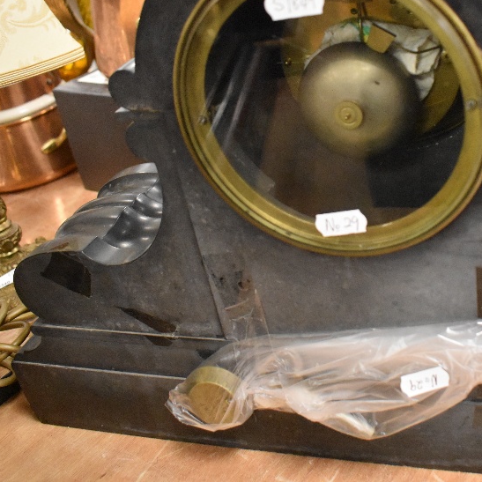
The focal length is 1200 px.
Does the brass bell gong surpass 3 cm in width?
yes
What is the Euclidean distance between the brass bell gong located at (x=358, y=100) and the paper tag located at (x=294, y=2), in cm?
6.0 cm
